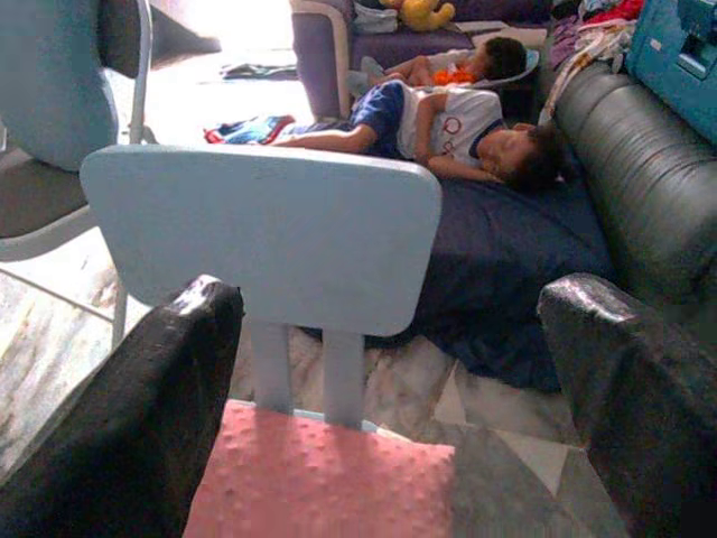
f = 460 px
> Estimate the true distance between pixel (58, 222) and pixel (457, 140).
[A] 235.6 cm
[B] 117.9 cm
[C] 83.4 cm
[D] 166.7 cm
C
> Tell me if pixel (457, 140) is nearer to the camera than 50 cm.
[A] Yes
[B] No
B
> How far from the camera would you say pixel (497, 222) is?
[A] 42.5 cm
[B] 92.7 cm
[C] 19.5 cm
B
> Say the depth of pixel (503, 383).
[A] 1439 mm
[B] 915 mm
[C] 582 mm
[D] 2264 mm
B
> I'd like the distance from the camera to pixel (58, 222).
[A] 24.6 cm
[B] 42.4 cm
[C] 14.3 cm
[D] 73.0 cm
D
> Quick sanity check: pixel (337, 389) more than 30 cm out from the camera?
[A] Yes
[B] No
A
